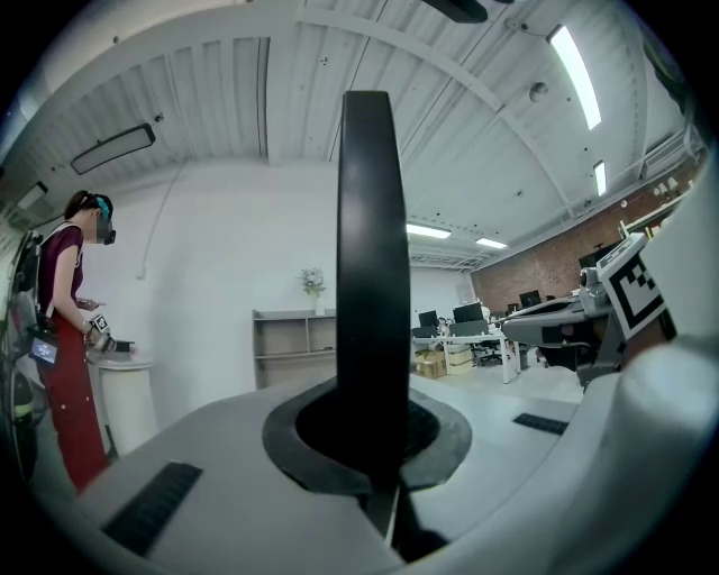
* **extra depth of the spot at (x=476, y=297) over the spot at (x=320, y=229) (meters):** 4.43
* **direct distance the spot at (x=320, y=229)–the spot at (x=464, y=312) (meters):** 3.14
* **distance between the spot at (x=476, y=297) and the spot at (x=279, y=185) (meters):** 7.08
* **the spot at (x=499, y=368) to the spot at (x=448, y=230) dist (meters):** 3.10
